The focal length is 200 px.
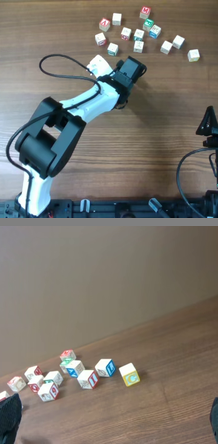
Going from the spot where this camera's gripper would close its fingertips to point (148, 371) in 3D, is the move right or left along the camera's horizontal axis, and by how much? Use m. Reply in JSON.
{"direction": "right", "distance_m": 0.079}

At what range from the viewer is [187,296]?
0.604 meters

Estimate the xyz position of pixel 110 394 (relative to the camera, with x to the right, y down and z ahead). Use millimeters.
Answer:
(4, 118, 392)

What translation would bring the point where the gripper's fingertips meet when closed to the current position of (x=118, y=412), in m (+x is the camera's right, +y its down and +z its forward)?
(0.013, 0.101, 0.246)

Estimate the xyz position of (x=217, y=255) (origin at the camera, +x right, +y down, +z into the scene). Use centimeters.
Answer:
(31.8, -23.3, 55.8)

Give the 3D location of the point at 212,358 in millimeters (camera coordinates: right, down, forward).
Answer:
(199, 45, 368)

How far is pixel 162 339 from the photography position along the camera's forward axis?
49.9 centimetres

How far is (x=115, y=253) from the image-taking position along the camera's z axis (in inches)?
21.51

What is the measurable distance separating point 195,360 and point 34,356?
50.7 cm

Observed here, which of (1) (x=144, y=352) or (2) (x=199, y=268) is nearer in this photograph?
(1) (x=144, y=352)

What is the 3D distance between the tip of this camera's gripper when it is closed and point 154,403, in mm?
257

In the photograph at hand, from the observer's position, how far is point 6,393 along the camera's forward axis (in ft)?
1.660

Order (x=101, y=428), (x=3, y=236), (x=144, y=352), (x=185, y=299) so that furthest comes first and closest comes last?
(x=185, y=299) → (x=3, y=236) → (x=144, y=352) → (x=101, y=428)

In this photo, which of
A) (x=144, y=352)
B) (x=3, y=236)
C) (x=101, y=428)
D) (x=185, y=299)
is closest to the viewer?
(x=101, y=428)

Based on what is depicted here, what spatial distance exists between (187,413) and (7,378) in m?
0.586

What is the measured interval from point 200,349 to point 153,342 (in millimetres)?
126

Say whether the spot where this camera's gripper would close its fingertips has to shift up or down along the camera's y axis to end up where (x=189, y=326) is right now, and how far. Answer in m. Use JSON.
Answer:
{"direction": "up", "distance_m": 0.057}

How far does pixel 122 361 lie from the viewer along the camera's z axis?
1.565 feet

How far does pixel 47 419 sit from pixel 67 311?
0.320m

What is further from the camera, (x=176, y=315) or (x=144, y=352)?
(x=176, y=315)

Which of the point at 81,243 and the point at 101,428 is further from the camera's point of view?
the point at 81,243

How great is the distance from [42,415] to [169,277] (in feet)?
1.623

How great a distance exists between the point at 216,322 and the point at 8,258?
56.9cm

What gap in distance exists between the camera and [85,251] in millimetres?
540

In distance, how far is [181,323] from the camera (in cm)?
53.6

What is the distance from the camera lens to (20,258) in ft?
1.777

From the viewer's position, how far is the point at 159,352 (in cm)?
45.3
